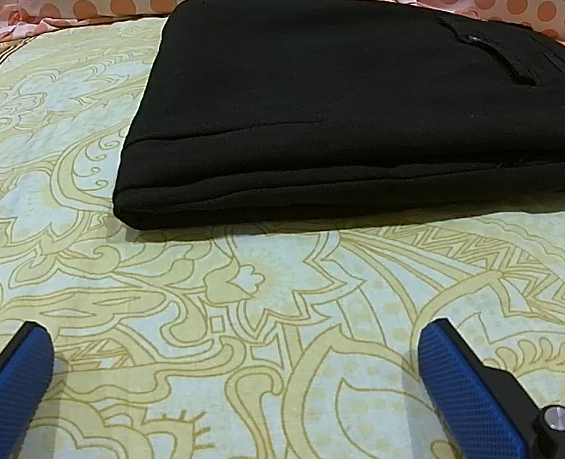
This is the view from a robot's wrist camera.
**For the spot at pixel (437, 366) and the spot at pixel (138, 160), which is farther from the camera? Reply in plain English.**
The spot at pixel (138, 160), it's more distant.

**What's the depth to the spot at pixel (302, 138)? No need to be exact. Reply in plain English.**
Roughly 16 cm.

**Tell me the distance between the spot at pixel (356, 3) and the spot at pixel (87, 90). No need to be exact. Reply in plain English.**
roughly 21 cm

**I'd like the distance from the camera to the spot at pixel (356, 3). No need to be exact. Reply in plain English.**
Roughly 31 cm.

